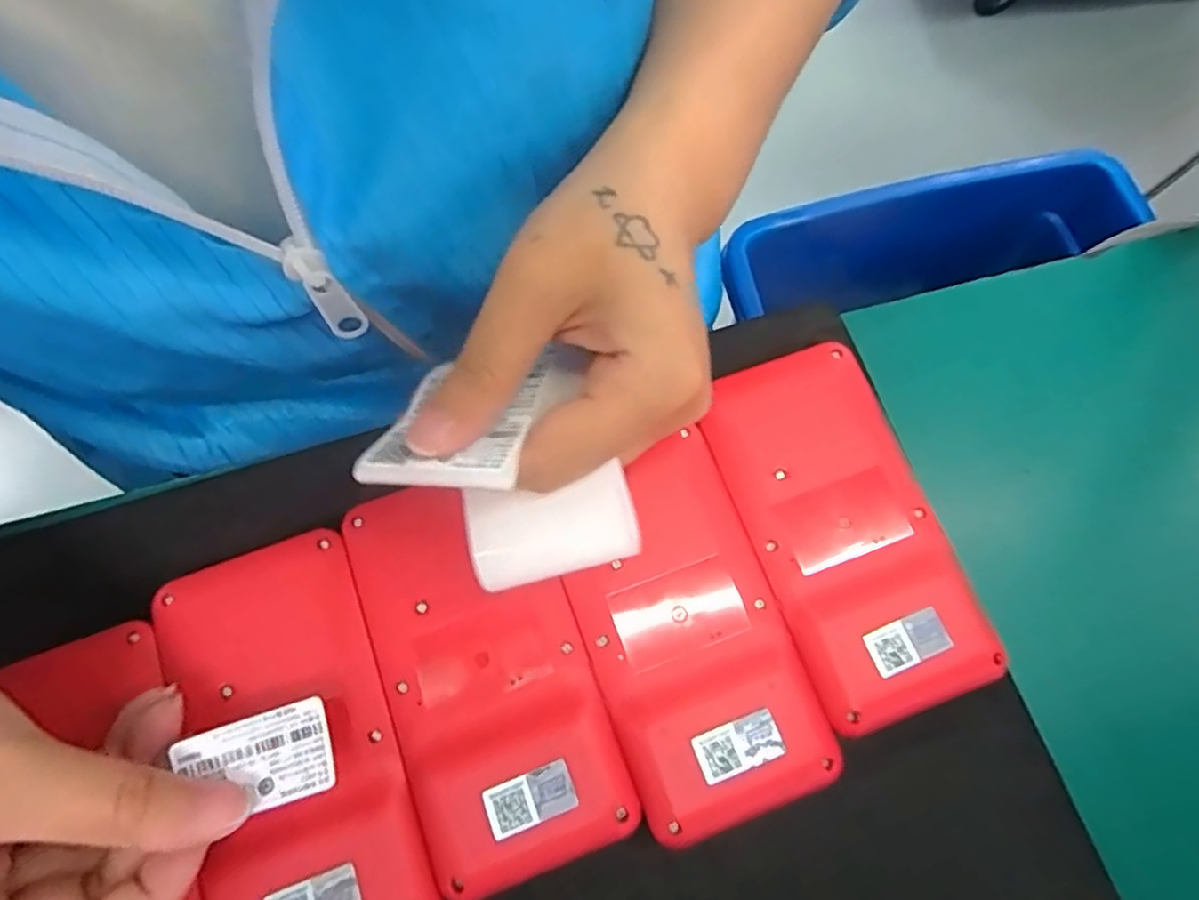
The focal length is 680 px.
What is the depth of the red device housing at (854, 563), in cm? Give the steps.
Endpoints: (771, 360), (926, 708)
Real size ≈ 12.5 cm
Apparent size = √((926 - 771)² + (708 - 360)²) = 381 px
Distance = focal length · real size / apparent size = 680 · 12.5 / 381 = 22.3 cm
